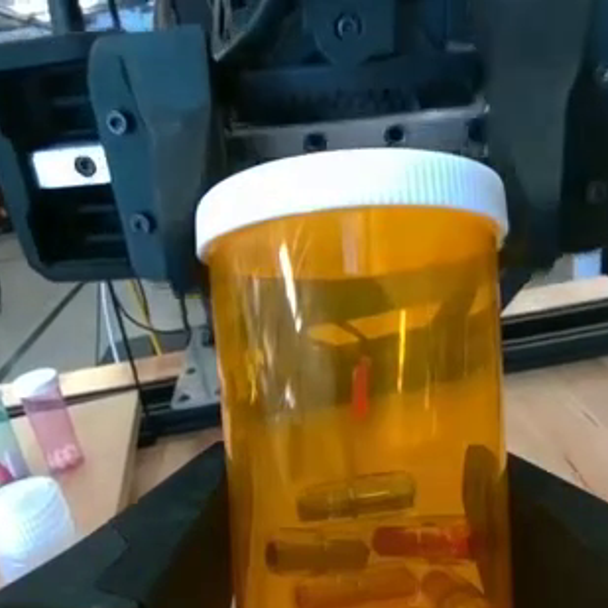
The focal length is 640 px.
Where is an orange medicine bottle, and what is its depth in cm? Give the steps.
Position in the image: (349, 235)
Edges: (225, 430), (501, 426)
Apparent size = √((501 − 225)² + (430 − 426)²) = 276 px
Physical size ≈ 3.7 cm
Depth = focal length × physical size ÷ apparent size = 640 × 3.7 ÷ 276 = 8.6 cm
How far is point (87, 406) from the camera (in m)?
0.48
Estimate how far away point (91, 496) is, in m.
0.37
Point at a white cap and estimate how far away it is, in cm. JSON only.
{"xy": [327, 180], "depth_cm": 7.9}
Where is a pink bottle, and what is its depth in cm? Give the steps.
Position in the image: (34, 386)
Edges: (32, 373), (74, 468)
Apparent size = √((74 − 32)² + (468 − 373)²) = 104 px
Physical size ≈ 6.5 cm
Depth = focal length × physical size ÷ apparent size = 640 × 6.5 ÷ 104 = 40.0 cm
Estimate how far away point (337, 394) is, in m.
0.08
